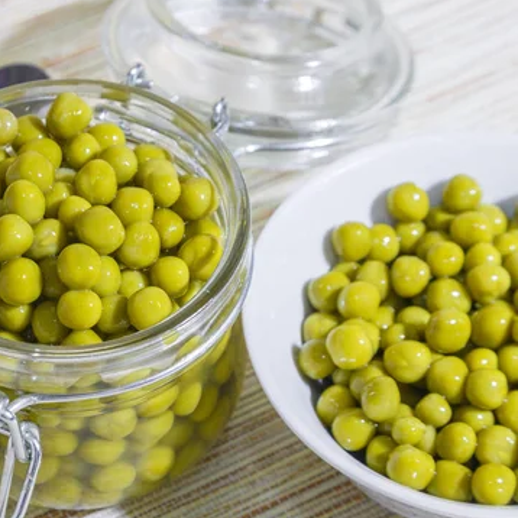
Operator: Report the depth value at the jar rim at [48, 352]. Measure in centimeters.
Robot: 34.7
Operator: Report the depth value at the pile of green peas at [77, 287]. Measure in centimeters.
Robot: 36.1
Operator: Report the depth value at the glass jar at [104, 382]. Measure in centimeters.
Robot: 35.8
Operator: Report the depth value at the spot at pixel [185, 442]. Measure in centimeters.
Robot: 39.1
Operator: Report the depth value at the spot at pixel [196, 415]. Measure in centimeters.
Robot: 38.8
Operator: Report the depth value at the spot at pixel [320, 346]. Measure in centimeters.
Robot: 40.4
